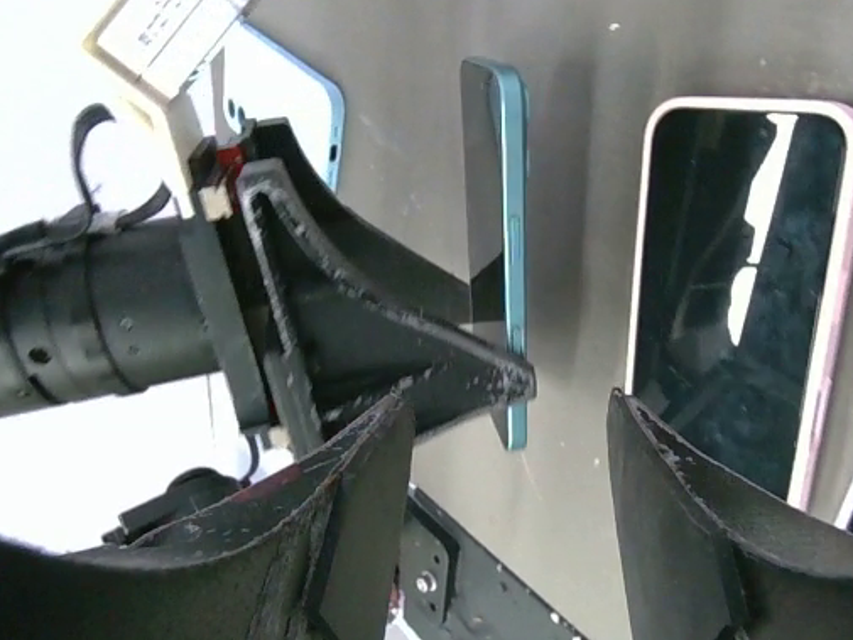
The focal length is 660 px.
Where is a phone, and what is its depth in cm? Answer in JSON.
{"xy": [754, 184], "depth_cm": 21.1}
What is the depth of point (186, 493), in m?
0.387
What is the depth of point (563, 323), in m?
0.302
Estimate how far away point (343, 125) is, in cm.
40.1
